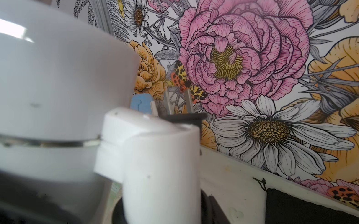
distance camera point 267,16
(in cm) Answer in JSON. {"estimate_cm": 35.7}
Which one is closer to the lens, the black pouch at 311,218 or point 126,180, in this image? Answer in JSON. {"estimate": "point 126,180"}
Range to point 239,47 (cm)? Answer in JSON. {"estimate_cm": 41.3}
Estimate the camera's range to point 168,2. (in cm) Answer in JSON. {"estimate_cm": 45.2}
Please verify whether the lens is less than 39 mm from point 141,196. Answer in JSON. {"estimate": false}
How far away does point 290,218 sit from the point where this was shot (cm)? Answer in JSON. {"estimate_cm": 38.3}
